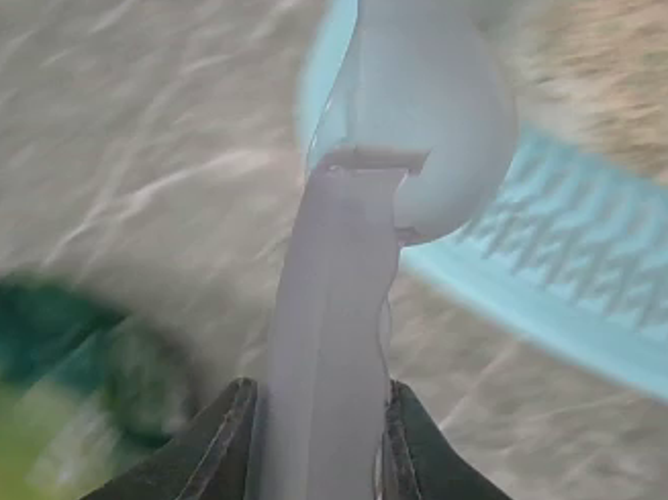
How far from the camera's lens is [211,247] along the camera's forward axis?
53.7 cm

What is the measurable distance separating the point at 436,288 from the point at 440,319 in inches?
0.73

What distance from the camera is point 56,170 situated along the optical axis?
0.59 m

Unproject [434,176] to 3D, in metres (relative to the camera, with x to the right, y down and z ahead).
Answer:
(0.022, -0.016, 0.180)

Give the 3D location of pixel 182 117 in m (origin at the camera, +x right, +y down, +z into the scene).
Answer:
(-0.103, -0.090, 0.557)

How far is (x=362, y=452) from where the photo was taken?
0.13 metres

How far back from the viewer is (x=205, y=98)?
55.3 cm

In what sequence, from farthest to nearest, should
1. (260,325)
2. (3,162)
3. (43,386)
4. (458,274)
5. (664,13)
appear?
(3,162)
(260,325)
(664,13)
(43,386)
(458,274)

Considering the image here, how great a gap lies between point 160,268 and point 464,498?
48.0 centimetres

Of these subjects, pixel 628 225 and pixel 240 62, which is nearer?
pixel 628 225

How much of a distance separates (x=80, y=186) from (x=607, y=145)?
35.8 centimetres

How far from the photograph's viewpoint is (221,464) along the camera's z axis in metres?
0.10

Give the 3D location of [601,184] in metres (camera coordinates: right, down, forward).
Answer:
(0.121, -0.029, 0.363)

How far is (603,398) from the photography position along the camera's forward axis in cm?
44.3

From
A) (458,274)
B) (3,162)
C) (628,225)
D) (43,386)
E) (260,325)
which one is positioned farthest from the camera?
(3,162)

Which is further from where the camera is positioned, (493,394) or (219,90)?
(219,90)

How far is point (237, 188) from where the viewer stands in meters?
0.54

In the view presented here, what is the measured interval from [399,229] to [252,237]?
361 millimetres

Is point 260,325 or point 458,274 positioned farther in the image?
point 260,325

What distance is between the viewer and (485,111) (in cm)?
18.9

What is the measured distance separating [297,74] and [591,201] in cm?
23.9

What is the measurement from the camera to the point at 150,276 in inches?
21.69

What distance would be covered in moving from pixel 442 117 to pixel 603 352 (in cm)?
21.4
